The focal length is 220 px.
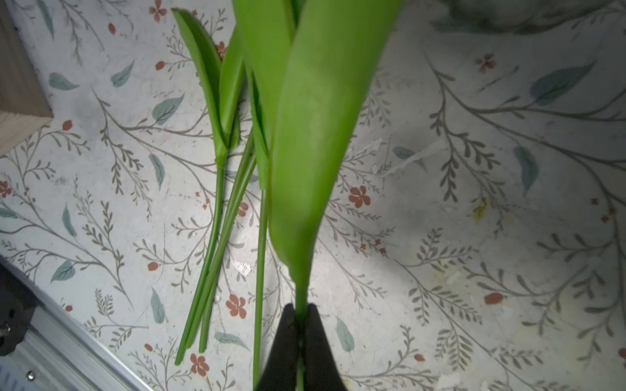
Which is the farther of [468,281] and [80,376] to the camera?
[80,376]

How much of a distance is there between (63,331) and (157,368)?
0.343 feet

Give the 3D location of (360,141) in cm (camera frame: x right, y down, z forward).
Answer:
(3.7, -3.1, 14.3)

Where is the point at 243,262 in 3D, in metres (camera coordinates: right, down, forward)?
(-0.046, 0.050, 0.167)

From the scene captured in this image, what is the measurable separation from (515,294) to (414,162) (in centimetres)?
9.8

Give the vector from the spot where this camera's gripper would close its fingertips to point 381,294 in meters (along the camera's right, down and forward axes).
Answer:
(0.053, 0.015, 0.055)

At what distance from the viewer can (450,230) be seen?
5.45 inches

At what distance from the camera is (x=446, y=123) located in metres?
0.13

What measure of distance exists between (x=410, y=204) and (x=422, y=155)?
0.03m

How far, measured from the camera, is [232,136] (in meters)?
0.16

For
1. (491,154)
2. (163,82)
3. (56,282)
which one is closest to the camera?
(491,154)

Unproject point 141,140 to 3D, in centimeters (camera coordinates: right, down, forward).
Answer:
(-12.8, -3.8, 17.3)

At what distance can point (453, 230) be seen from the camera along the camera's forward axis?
0.453 feet

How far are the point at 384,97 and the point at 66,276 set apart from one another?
0.30 metres

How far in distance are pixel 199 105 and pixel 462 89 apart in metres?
0.17

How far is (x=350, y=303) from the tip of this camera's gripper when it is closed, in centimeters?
7.2

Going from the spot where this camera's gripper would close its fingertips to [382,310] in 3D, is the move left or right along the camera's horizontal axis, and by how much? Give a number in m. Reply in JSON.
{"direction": "right", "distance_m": 0.054}

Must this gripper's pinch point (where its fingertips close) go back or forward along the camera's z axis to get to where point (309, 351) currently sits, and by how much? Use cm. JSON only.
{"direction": "back", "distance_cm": 2.7}

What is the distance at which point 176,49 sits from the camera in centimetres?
16.1

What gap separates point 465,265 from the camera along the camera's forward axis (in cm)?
13.9

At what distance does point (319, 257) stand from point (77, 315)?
235mm

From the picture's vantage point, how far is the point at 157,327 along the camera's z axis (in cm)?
18.8

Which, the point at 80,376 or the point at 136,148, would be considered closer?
the point at 136,148

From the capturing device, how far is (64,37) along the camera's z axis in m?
0.18

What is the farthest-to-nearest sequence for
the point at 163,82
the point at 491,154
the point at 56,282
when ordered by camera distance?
1. the point at 56,282
2. the point at 163,82
3. the point at 491,154

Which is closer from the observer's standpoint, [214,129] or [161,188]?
[214,129]

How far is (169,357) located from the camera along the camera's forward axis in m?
0.19
